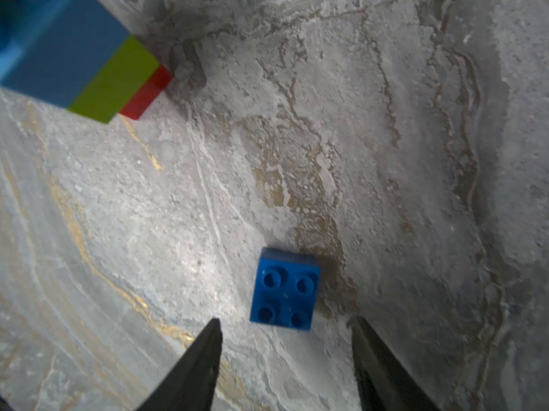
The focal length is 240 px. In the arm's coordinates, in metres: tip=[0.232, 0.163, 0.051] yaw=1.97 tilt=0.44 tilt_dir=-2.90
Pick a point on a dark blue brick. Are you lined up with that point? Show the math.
Dark blue brick: pixel (289, 273)
Going straight down, the gripper lands at: (287, 303)
Gap right in the picture ≈ 0.002 m
Gap up in the picture ≈ 0.014 m
Picture right, in the arm's axes = (cos(yaw), sin(yaw)) = (cos(1.97), sin(1.97)) = (-0.389, 0.921)
Picture up, in the arm's axes = (-sin(yaw), cos(yaw)) = (-0.921, -0.389)
Move = gap right × picture right + gap up × picture up = 0.002 × (-0.389, 0.921) + 0.014 × (-0.921, -0.389) = (-0.014, -0.004) m
New position = tip + move = (0.232, 0.163) + (-0.014, -0.004) = (0.218, 0.159) m
Distance to move = √((-0.014)² + (-0.004)²) = 0.015 m
Lined up (within 0.02 m)? 0.015 < 0.02, so yes
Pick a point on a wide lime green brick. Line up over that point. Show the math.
Wide lime green brick: pixel (131, 65)
Going straight down, the gripper lands at: (287, 303)
Gap right in the picture ≈ -0.059 m
Gap up in the picture ≈ 0.095 m
Picture right, in the arm's axes = (cos(yaw), sin(yaw)) = (cos(1.97), sin(1.97)) = (-0.389, 0.921)
Picture up, in the arm's axes = (-sin(yaw), cos(yaw)) = (-0.921, -0.389)
Move = gap right × picture right + gap up × picture up = -0.059 × (-0.389, 0.921) + 0.095 × (-0.921, -0.389) = (-0.065, -0.091) m
New position = tip + move = (0.232, 0.163) + (-0.065, -0.091) = (0.167, 0.072) m
Distance to move = √((-0.065)² + (-0.091)²) = 0.112 m
Already lined up (within 0.02 m)? 0.112 ≥ 0.02, so no
